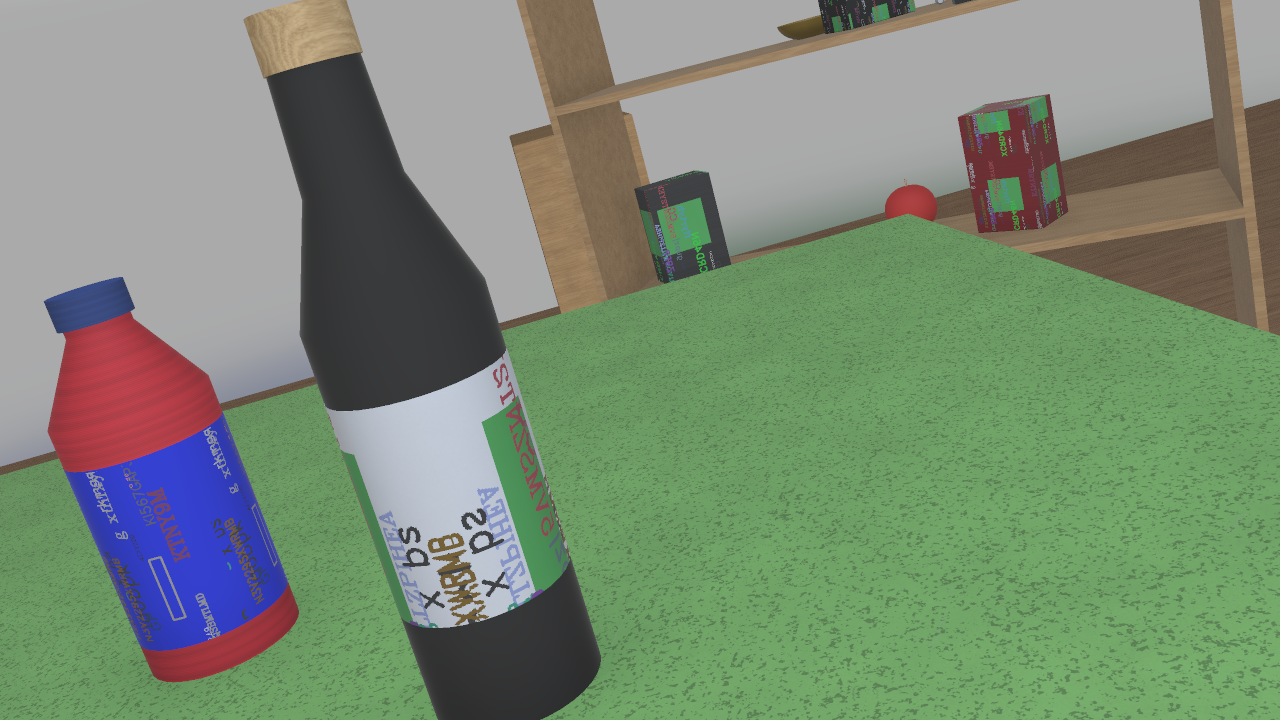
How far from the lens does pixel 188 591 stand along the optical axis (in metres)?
0.451

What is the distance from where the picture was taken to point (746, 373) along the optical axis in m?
0.654

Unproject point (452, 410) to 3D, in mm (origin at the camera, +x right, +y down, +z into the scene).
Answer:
(-56, 15, 339)

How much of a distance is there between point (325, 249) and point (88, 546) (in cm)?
43.2

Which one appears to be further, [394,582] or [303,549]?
[303,549]

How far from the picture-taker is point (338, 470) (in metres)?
0.681

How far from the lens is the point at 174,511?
444 millimetres

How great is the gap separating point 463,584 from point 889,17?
124.2cm

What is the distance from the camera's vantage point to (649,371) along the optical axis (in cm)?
70.8

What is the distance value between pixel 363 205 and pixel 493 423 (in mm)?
76

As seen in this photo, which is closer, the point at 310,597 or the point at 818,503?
the point at 818,503

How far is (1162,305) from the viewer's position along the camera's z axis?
581 mm

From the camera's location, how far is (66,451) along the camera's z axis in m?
0.438

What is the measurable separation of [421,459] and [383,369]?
0.030 m

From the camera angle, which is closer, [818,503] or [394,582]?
[394,582]

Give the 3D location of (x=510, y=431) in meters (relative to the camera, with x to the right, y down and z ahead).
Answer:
(-0.040, 0.022, 0.354)

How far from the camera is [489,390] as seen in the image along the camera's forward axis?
347mm
